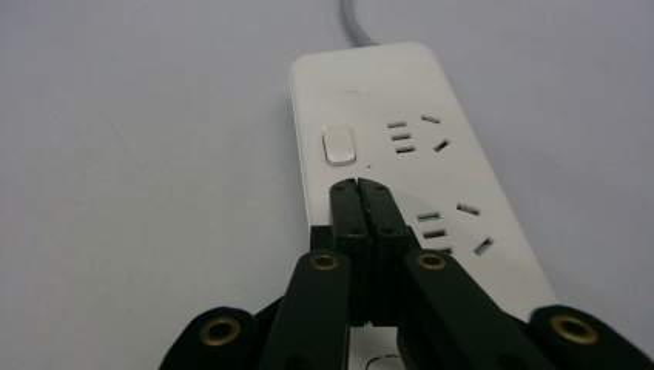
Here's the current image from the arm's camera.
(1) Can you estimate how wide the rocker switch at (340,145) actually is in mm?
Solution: 11
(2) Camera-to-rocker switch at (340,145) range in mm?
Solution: 129
